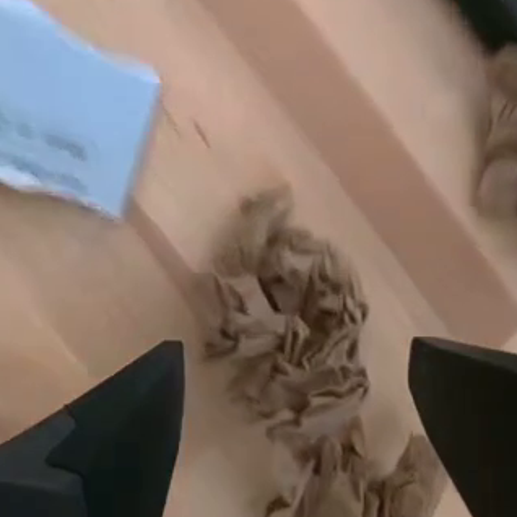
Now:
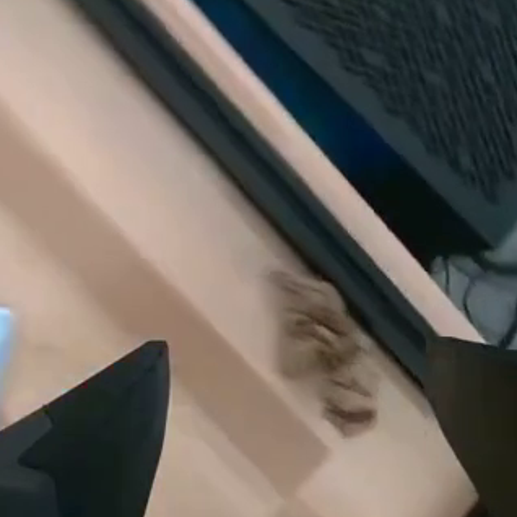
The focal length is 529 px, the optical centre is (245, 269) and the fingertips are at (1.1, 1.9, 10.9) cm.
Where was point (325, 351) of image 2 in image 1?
out of view
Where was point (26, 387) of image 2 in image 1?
[170, 176]
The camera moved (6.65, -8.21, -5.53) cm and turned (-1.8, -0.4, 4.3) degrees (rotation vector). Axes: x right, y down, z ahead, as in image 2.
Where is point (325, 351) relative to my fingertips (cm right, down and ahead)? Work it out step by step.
Same point in image 1: out of view, so can't triangulate
Depth ≈ 23.8 cm
Right of the camera = (x - centre x) · depth / focal length = (325 - 245) · 23.8 / 529 = 3.6 cm
Down from the camera = (y - centre y) · depth / focal length = (351 - 269) · 23.8 / 529 = 3.7 cm
Offset = (right, down, depth) - fingertips = (3.6, 3.7, 23.8) - (1.1, 1.9, 10.9) = (2.5, 1.8, 12.9) cm
Between the fingers? no
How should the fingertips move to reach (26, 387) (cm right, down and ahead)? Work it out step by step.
Same point in image 1: (170, 176)
Lens distortion: small
Corrected for the turn = (170, 176) rotated by (1.8, 0.4, -4.3) degrees = (166, 165)
Parallax in y = 165 - 387 = -222 px
Pixels from centre = 165 - 269 = -104 px
Depth = (focal length · move down - pixels from centre · move ahead) / parallax = (529 · (-8.21) - (-104) · (-5.53)) / (-222) = (-4343.09 - 575.12) / (-222) = -4918.21 / (-222) = 22.2 cm
Right of the camera = (x - centre x) · depth / focal length = (26 - 245) · 22.2 / 529 = -9.2 cm
Down from the camera = (y - centre y) · depth / focal length = (387 - 269) · 22.2 / 529 = 5.0 cm
Offset = (right, down, depth) - fingertips = (-9.2, 5.0, 22.2) - (1.1, 1.9, 10.9) = (-10.3, 3.1, 11.3) cm
Between the fingers? no
